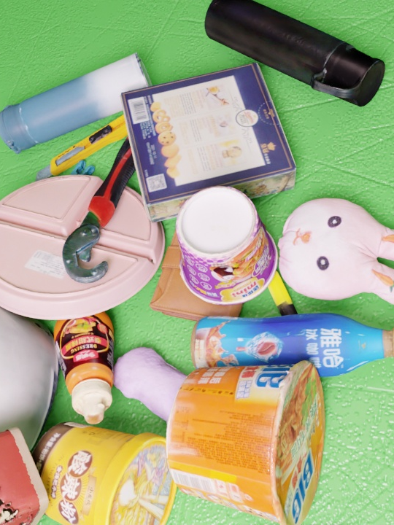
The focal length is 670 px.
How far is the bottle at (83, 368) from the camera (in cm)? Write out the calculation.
Endpoints: (80, 317), (100, 422)
Real size ≈ 11.5 cm
Size in pixels = √((100 - 80)² + (422 - 317)²) = 107 px
Depth = focal length · real size / size in pixels = 670 · 11.5 / 107 = 72.0 cm
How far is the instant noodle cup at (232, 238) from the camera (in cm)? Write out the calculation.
Endpoints: (225, 186), (225, 305)
Real size ≈ 12.7 cm
Size in pixels = 305 - 186 = 119 px
Depth = focal length · real size / size in pixels = 670 · 12.7 / 119 = 71.5 cm
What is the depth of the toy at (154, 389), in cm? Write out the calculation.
Endpoints: (116, 359), (176, 396)
Real size ≈ 7.6 cm
Size in pixels = √((176 - 116)² + (396 - 359)²) = 70 px
Depth = focal length · real size / size in pixels = 670 · 7.6 / 70 = 72.7 cm
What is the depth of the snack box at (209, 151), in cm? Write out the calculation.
Endpoints: (133, 162), (282, 127)
Real size ≈ 18.8 cm
Size in pixels = √((282 - 133)² + (162 - 127)²) = 153 px
Depth = focal length · real size / size in pixels = 670 · 18.8 / 153 = 82.3 cm
